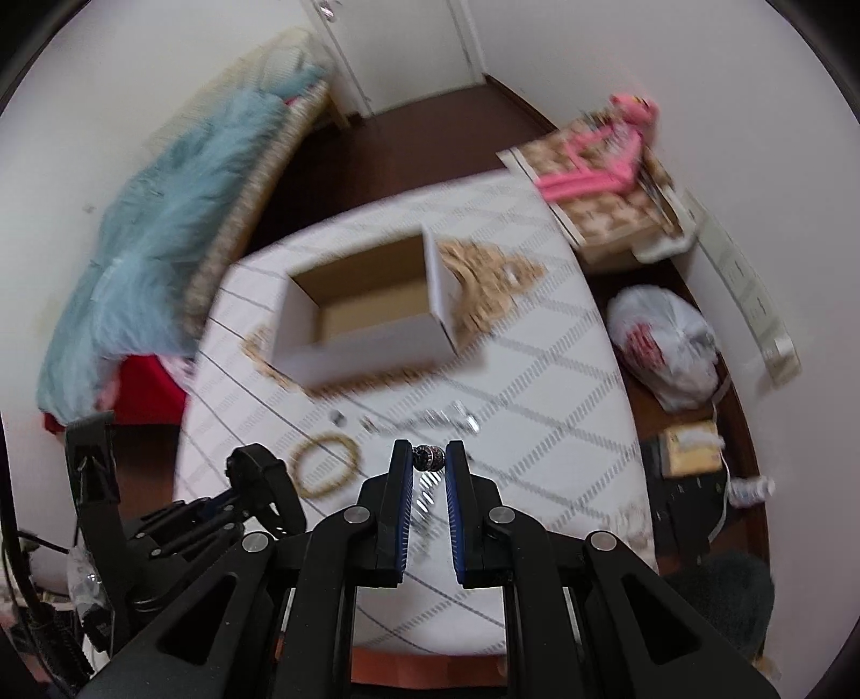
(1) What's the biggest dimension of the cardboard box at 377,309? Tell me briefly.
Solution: Somewhere around 205 millimetres.
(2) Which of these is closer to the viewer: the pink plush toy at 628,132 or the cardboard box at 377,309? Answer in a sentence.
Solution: The cardboard box is the nearer one.
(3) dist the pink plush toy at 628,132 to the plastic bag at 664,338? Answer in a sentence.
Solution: They're about 486 millimetres apart.
